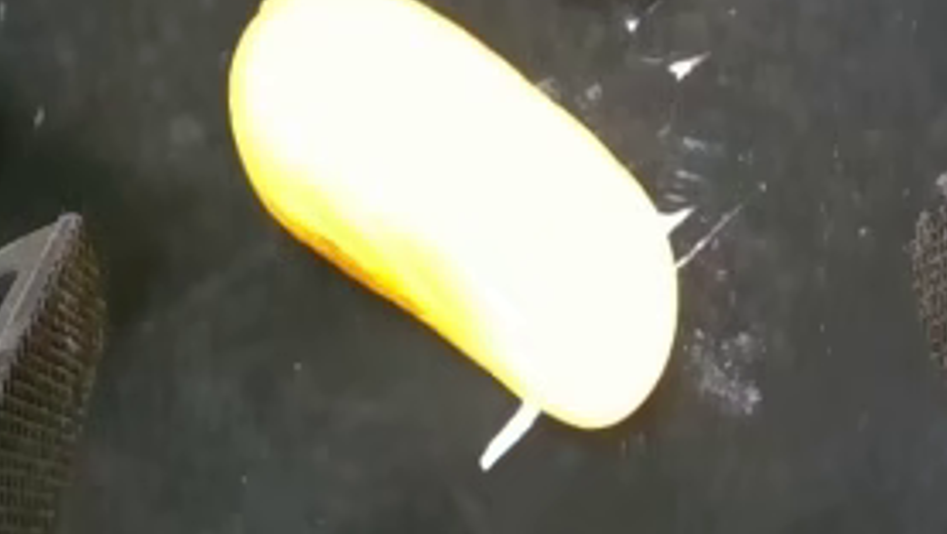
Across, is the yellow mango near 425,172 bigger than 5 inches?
No.
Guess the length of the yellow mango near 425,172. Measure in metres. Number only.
0.114
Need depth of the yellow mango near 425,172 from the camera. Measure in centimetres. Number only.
22.9
